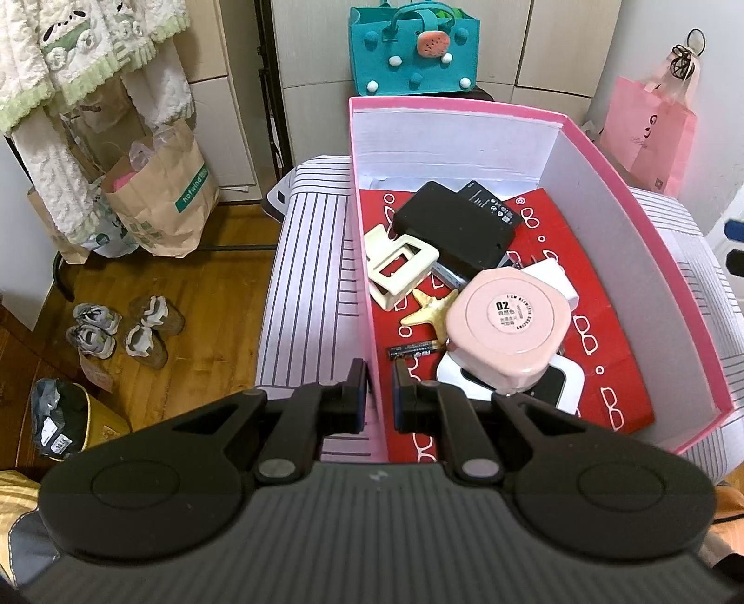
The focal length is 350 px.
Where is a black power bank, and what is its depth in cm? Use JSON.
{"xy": [456, 228], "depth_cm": 26.5}
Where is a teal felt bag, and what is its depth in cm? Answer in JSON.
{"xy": [414, 47], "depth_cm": 63.5}
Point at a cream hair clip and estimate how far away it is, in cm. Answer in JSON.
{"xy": [400, 270], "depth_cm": 24.5}
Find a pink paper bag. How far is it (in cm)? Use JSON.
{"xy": [651, 130], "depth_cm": 65.3}
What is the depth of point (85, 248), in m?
0.872
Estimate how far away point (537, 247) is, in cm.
28.6
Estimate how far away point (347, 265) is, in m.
0.287
